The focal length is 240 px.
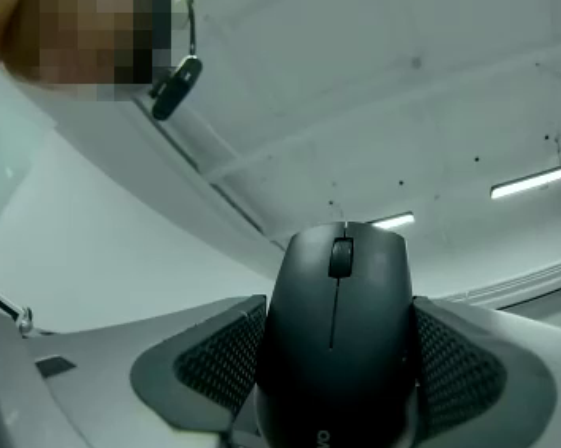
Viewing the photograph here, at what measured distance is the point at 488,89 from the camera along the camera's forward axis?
63.77 inches

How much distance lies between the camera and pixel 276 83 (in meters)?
2.170

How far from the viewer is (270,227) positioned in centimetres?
423.4

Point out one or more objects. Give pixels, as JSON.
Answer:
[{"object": "black mouse", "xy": [335, 350]}]

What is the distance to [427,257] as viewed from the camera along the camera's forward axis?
3.518 m

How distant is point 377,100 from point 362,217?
2.063 metres

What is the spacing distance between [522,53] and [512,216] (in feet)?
8.953

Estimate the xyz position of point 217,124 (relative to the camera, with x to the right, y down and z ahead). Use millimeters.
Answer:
(-781, -1151, 2721)

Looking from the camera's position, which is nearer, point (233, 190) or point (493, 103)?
point (493, 103)

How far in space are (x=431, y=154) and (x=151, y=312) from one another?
346.1cm

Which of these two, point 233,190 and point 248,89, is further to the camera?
point 233,190

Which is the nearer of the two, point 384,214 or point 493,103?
point 493,103

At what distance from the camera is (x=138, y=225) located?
234.3cm

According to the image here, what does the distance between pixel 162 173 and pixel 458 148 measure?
11.892ft

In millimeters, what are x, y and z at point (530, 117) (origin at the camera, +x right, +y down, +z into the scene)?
(2900, -1155, 1663)

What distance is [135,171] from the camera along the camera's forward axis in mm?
2473

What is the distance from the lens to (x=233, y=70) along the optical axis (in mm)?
2133

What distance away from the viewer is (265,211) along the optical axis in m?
3.962
